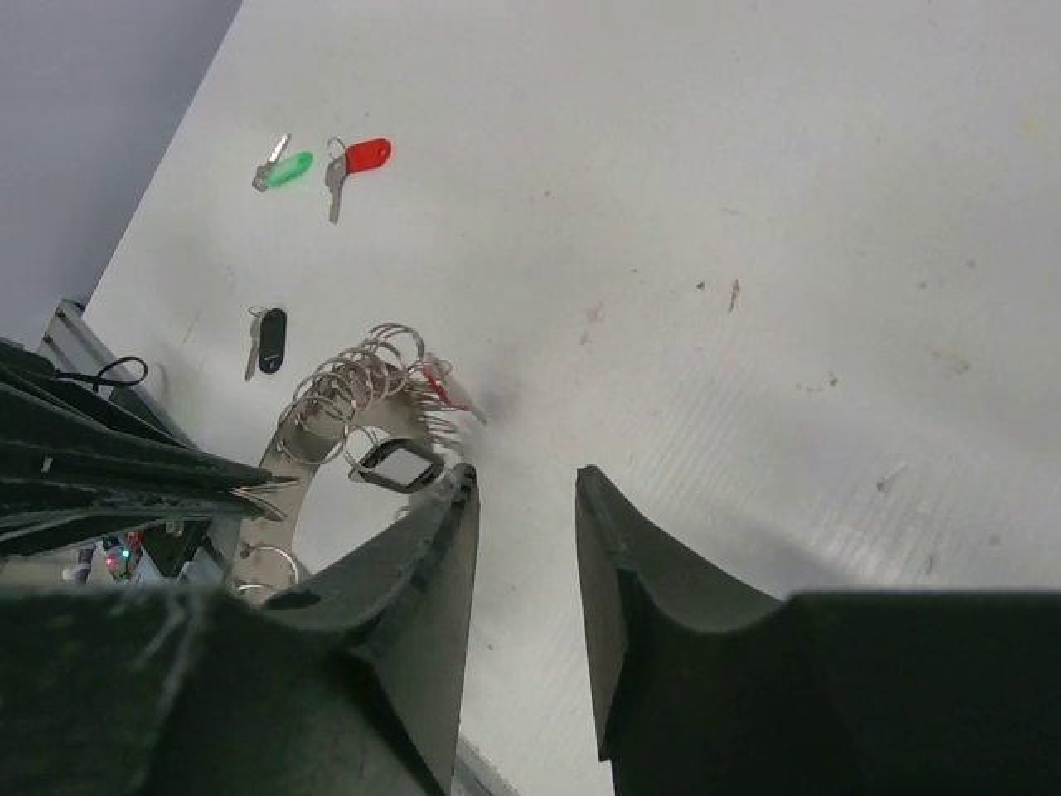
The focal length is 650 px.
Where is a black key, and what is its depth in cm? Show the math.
Location: (271, 340)
Opposite edges: (269, 374), (274, 309)
Span in the image = sqrt((274 - 269)^2 + (374 - 309)^2) = 65 px
Actual span ≈ 4.8 cm
Depth = focal length * actual span / span in the image = 650 * 4.8 / 65 = 48.0 cm
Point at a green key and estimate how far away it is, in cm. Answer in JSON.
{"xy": [287, 168], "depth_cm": 49.8}
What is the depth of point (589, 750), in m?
0.261
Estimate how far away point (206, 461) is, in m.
0.173
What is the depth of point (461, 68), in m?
0.419
